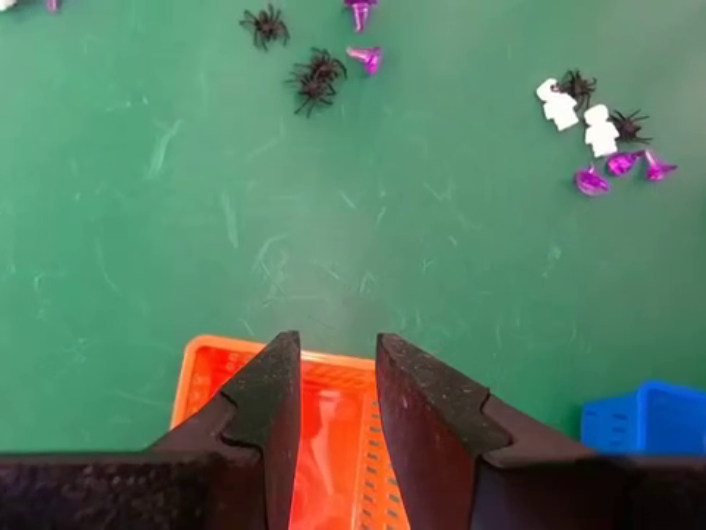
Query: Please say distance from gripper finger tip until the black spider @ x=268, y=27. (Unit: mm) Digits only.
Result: 269
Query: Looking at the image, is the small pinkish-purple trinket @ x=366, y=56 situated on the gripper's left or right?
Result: right
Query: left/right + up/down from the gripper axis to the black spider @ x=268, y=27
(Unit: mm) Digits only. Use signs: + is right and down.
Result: (-30, -98)
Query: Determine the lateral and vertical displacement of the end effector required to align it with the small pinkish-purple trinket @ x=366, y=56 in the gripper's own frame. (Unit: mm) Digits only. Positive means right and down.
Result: (35, -81)
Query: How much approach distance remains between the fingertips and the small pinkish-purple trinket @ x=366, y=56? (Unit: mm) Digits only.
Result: 248
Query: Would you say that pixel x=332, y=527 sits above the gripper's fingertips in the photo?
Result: No
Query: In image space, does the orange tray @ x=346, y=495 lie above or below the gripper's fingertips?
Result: Below
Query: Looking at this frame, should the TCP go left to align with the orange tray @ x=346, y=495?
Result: No
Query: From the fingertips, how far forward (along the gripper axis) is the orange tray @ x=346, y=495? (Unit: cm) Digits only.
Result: 10.3
